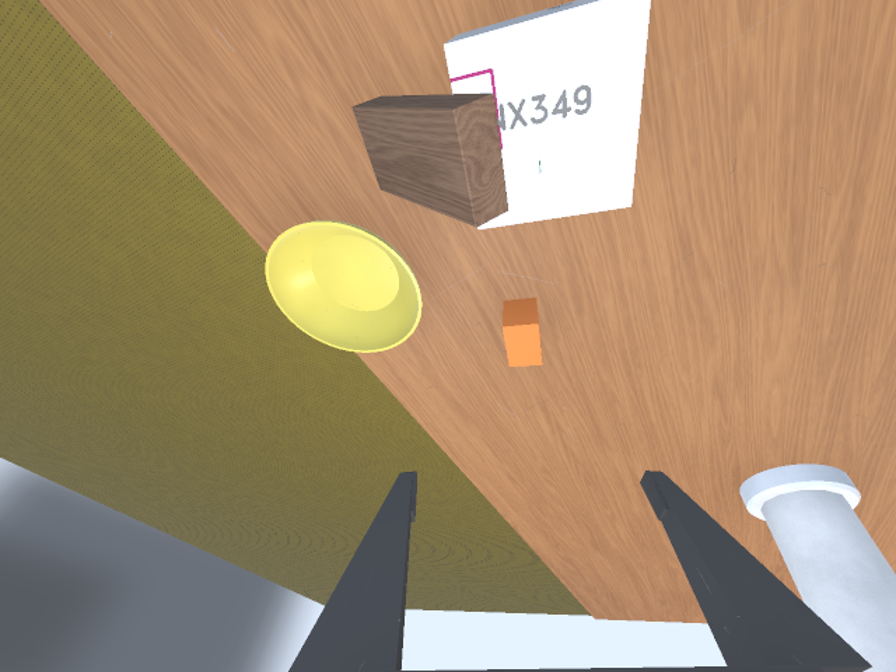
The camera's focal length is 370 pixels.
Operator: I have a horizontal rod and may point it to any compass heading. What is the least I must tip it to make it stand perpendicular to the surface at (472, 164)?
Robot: 49°
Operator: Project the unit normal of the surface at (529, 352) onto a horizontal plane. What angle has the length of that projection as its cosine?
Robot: 90°
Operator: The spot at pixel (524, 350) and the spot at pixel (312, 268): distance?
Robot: 16.4 cm
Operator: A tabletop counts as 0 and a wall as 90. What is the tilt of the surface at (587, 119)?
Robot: 0°
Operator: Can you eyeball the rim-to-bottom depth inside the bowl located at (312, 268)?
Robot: 2.5 cm
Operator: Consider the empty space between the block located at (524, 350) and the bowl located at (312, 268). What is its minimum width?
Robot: 5.6 cm
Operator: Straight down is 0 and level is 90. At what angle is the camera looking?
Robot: 43°
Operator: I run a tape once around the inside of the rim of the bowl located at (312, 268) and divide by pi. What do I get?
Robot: 10.3 cm
